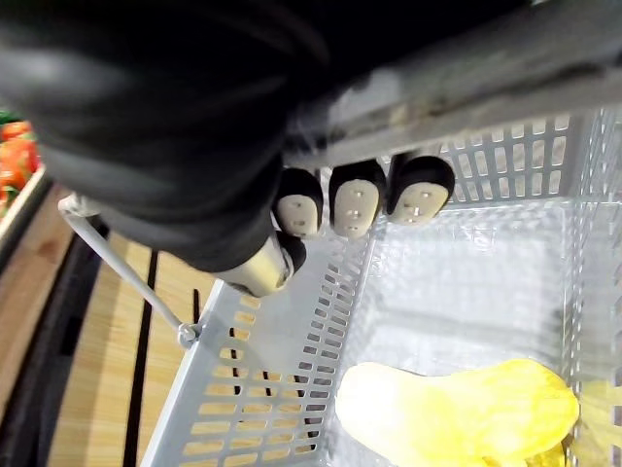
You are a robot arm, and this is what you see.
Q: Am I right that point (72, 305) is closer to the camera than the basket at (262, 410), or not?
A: No
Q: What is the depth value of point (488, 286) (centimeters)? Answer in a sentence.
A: Relative to the camera, point (488, 286) sits at a depth of 26.9 cm.
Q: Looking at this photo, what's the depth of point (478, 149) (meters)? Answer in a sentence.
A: Measured from the camera, point (478, 149) is 0.259 m away.
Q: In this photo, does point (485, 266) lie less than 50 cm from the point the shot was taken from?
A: Yes
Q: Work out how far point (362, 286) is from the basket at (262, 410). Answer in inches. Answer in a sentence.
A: The distance from point (362, 286) to the basket at (262, 410) is 5.9 in.
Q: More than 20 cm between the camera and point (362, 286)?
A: Yes
